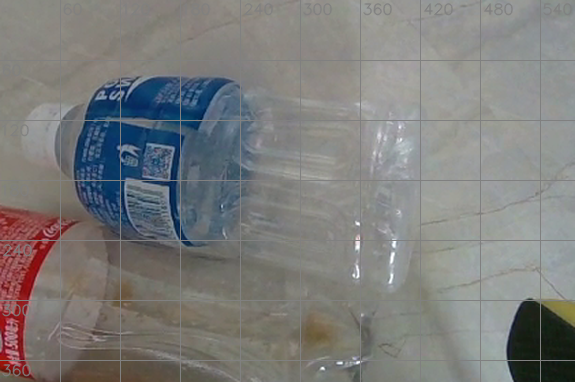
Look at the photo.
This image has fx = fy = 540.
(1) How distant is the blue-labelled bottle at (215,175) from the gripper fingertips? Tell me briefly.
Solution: Around 8.6 centimeters to the blue-labelled bottle at (215,175).
